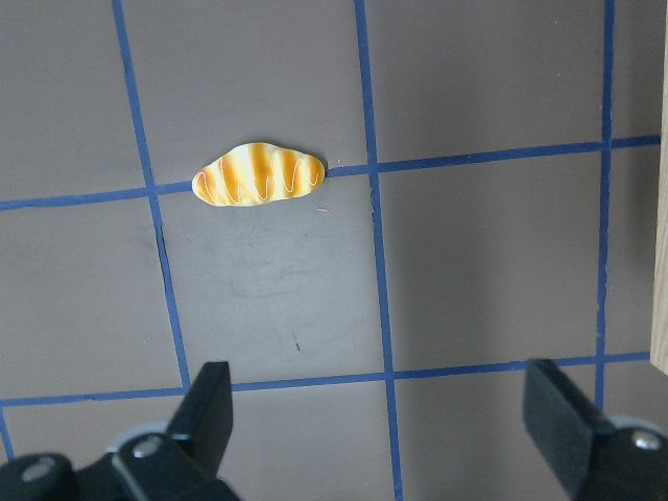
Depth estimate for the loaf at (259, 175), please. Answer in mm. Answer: That's 496 mm.
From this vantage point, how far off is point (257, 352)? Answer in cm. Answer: It's 56.5 cm away.
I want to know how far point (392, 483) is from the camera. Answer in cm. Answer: Depth: 59.9 cm.
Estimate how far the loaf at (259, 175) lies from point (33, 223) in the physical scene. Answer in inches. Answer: Best guess: 10.4 in.
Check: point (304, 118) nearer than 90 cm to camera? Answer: Yes
